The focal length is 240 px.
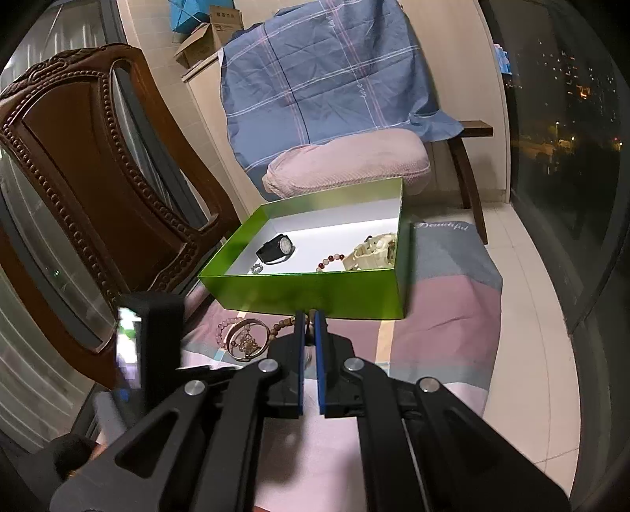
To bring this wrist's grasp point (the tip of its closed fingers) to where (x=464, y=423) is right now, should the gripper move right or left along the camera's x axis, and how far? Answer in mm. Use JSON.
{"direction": "right", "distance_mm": 41}

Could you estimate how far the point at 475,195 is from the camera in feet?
2.46

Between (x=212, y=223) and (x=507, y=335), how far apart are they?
82.7 cm

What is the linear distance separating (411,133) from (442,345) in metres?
0.59

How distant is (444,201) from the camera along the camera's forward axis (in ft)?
3.53

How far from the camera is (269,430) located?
0.18 metres

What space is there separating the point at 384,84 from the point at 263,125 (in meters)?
0.57

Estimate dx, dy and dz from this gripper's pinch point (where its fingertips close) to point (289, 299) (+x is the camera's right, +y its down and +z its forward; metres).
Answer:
(-0.025, 0.013, 0.147)

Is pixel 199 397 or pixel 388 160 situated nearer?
pixel 199 397

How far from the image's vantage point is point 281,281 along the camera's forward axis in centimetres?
25.6

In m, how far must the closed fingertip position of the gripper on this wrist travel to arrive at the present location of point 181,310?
0.07

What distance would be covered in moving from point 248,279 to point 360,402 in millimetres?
233

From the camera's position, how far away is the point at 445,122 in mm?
689

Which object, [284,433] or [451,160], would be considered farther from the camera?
[451,160]

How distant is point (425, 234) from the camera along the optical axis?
318 mm

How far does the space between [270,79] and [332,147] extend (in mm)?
626

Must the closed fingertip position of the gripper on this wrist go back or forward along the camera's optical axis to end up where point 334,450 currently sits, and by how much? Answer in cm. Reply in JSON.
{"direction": "forward", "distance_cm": 2.5}

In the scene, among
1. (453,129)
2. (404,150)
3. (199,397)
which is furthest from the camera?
(453,129)

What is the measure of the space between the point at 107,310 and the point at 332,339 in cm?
35.2

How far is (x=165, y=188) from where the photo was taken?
3.797ft

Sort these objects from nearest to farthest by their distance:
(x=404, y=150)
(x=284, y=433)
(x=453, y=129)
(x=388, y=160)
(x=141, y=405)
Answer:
1. (x=141, y=405)
2. (x=284, y=433)
3. (x=388, y=160)
4. (x=404, y=150)
5. (x=453, y=129)

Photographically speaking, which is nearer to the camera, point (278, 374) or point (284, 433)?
point (278, 374)

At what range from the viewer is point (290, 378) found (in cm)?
7.5

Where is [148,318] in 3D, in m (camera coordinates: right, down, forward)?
(-0.082, 0.031, 0.100)

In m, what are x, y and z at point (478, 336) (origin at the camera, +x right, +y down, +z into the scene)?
(0.166, 0.079, 0.188)

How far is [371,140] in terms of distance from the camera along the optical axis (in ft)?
1.84

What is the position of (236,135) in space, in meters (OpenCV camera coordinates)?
(-0.349, -0.571, 1.003)
